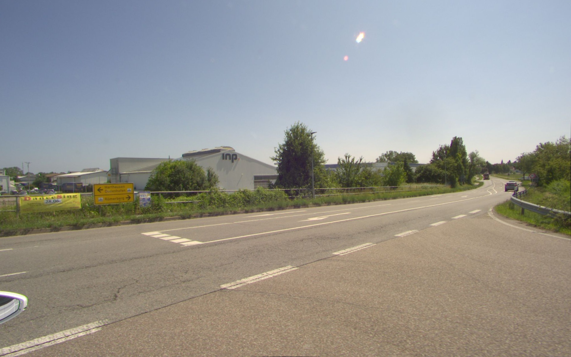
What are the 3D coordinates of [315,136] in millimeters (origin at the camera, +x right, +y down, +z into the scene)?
(2752, -4259, 27230)

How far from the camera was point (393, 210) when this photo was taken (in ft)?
56.8

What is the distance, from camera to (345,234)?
8.86 m

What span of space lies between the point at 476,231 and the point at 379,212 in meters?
6.86

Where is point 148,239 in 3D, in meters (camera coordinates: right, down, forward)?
(-3.94, 1.54, 8.39)

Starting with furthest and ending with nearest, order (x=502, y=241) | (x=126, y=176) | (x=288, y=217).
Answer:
(x=126, y=176) > (x=288, y=217) > (x=502, y=241)

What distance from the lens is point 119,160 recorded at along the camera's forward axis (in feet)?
200

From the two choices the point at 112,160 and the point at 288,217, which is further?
the point at 112,160

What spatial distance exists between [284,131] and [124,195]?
15.5 m

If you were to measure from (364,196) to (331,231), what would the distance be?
2466 cm

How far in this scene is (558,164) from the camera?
42464 millimetres

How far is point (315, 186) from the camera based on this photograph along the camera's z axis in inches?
1091

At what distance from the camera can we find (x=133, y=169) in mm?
62953

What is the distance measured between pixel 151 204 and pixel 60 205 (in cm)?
405

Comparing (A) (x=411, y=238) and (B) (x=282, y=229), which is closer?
(A) (x=411, y=238)

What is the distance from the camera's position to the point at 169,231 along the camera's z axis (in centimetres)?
1009

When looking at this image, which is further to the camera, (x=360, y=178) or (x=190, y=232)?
(x=360, y=178)

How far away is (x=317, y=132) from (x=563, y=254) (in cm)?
2117

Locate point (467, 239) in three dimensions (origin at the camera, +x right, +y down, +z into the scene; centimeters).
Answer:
(501, 146, 805)

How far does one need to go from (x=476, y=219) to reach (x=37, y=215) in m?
19.0

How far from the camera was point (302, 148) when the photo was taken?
86.3ft

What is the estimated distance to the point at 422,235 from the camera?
863 centimetres

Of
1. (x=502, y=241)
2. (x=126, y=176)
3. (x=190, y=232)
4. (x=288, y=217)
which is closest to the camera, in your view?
(x=502, y=241)
